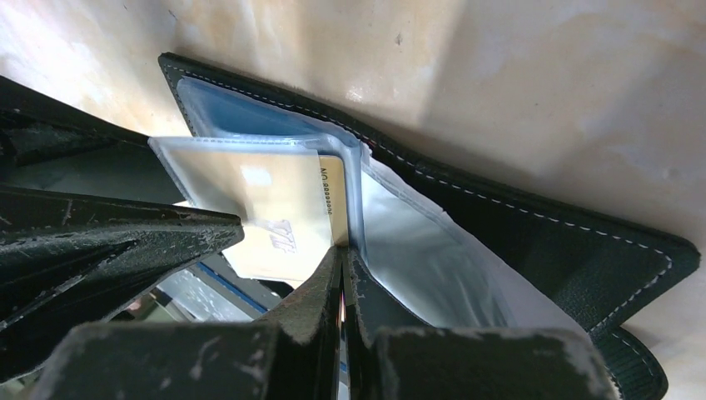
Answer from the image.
- Depth of the surface at (507, 246) from the viewer? Use centimetres. Answer in JSON.
- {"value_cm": 9.1}
- Checking: how far is the surface at (78, 57) from my camera right now? Use centimetres. Answer in JSON.
- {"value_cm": 17.4}
- Could you estimate how far the surface at (332, 232) is from the camera? Use centimetres. Answer in JSON.
- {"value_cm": 12.9}
- depth from camera for the surface at (256, 181)
Use centimetres. Answer in JSON.
- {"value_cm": 11.7}
- depth from camera for the surface at (565, 83)
Use centimetres. Answer in JSON.
- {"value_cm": 6.3}
- distance camera the surface at (459, 57)
Use centimetres. Answer in JSON.
- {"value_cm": 7.0}
- For this image, determine the depth of the surface at (190, 148). Use centimetres. Answer in JSON.
- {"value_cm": 11.2}
